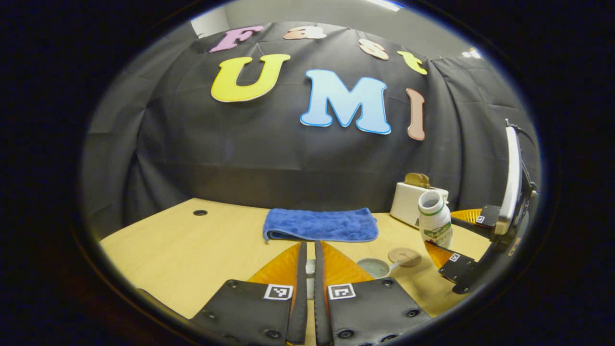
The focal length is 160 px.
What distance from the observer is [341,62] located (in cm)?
50.4

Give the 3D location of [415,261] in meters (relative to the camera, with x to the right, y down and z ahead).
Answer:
(0.231, 0.210, 0.211)

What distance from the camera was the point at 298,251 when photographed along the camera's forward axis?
114 mm

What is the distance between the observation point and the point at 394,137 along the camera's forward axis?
0.54 m

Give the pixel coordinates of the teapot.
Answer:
[376, 267]

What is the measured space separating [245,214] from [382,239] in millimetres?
421

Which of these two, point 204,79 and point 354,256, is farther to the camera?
point 204,79

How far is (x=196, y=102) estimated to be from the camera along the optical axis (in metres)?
0.41

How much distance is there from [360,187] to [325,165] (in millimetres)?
162

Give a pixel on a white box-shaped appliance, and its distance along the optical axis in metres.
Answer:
(412, 203), 0.402 metres

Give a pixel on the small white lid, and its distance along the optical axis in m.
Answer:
[310,267], 0.089 m

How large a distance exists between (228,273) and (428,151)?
87.8cm

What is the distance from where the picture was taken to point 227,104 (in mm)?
447

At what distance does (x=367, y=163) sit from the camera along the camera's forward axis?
0.54 metres

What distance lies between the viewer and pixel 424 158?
22.32 inches

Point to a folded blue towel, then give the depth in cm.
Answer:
(321,224), 38.0 cm

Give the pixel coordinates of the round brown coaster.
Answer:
[405, 256]

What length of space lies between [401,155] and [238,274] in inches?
27.21

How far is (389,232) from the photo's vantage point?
0.37 metres

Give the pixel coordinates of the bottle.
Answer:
(435, 226)

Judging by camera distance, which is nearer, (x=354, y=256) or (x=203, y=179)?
(x=354, y=256)

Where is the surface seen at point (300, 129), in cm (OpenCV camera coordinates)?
(-2.6, -17.5, 50.2)

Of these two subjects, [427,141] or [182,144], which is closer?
[182,144]
